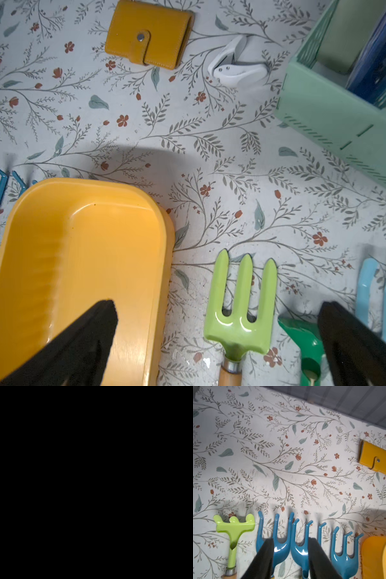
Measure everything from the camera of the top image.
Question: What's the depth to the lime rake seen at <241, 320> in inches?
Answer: around 9 inches

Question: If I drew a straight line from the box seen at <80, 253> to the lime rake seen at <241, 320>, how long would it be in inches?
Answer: around 8 inches

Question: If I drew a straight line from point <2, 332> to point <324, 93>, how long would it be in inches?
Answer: around 14 inches

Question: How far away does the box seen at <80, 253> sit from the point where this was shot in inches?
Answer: around 11 inches

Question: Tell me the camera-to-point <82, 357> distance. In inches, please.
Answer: around 3 inches

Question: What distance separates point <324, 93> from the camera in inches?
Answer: around 7 inches

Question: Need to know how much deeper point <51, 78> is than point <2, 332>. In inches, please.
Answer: around 4 inches

